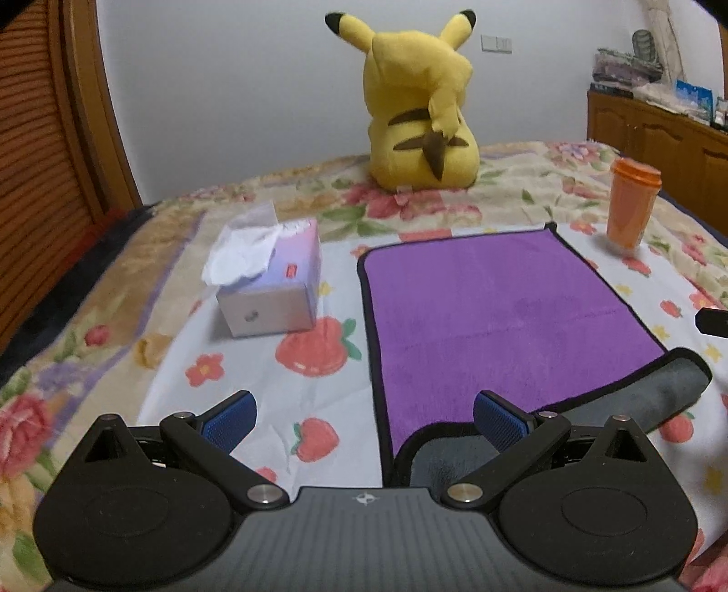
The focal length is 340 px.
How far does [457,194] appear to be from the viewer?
64.0 centimetres

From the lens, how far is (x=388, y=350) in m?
0.30

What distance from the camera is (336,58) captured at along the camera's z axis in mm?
1250

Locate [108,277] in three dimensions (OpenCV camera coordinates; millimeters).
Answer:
(-466, -69, 476)

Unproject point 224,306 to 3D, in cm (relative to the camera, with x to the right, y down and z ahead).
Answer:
(-14.3, -0.9, 31.6)

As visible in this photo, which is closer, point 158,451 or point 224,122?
point 158,451

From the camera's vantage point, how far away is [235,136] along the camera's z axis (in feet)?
4.70

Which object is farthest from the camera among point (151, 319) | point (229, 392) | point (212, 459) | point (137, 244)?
point (137, 244)

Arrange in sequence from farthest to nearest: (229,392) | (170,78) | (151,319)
(170,78)
(151,319)
(229,392)

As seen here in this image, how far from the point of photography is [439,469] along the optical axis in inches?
7.30

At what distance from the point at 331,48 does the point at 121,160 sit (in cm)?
121.2

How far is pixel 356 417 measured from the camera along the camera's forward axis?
0.25m

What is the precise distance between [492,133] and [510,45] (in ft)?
1.75

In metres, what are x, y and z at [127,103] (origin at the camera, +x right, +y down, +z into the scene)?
(-1.266, -1.118, 1.173)

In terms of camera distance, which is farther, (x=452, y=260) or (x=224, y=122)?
(x=224, y=122)

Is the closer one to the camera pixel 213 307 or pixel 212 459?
pixel 212 459

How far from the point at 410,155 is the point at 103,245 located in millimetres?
683

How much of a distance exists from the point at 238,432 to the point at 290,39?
5.613ft

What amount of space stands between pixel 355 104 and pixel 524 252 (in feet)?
4.57

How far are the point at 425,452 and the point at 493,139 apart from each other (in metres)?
1.83

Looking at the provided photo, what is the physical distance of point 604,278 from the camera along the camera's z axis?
0.35 m

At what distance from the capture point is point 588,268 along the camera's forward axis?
1.216 feet

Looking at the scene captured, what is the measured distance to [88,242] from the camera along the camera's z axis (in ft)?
1.81
